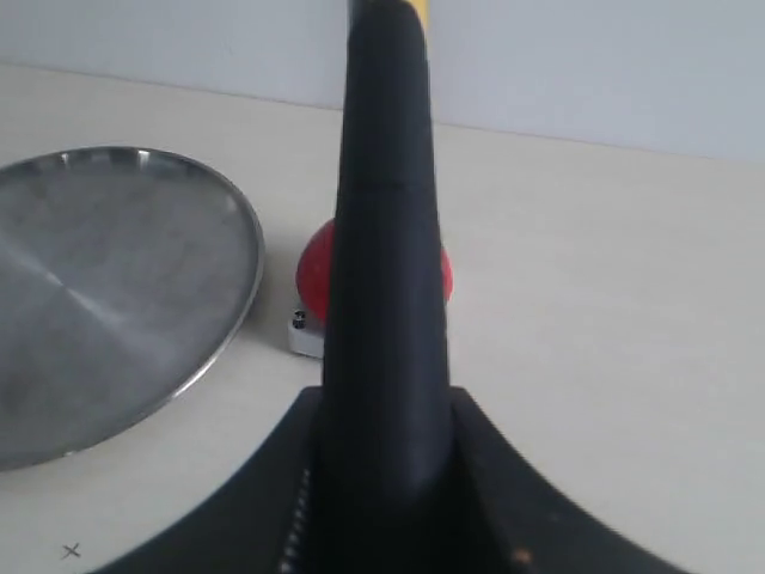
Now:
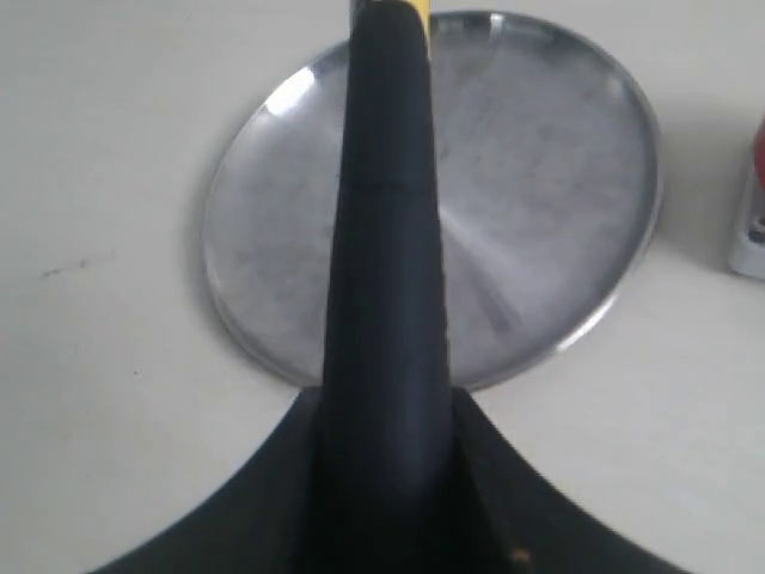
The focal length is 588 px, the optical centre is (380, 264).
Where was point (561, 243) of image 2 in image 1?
[182, 332]
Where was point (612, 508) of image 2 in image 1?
hidden
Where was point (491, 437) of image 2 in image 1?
on the gripper
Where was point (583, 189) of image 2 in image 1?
[209, 290]
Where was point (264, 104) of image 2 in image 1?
out of view
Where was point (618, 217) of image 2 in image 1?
[228, 312]
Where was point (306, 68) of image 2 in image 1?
out of view
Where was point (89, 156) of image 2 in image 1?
out of view
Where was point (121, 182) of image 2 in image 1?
out of view
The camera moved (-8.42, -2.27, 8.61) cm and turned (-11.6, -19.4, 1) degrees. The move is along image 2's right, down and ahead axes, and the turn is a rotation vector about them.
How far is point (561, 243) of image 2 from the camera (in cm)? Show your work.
Match in image 1: (182, 332)
Lens distortion: small
With the camera's turn undone = (182, 332) rotated by (11.6, 19.4, -1) degrees = (389, 213)
Parallax in x = 389 − 561 = -172 px
Pixels from centre = 389 − 380 = 9 px
Depth = (focal length × move right − pixels from centre × move ahead) / parallax = (588 × (-8.42) − 9 × 8.61) / (-172) = (-4950.96 − 77.49) / (-172) = -5028.45 / (-172) = 29.2 cm
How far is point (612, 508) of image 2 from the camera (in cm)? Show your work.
Match in image 1: hidden, so can't triangulate
Estimated depth ≈ 23.7 cm
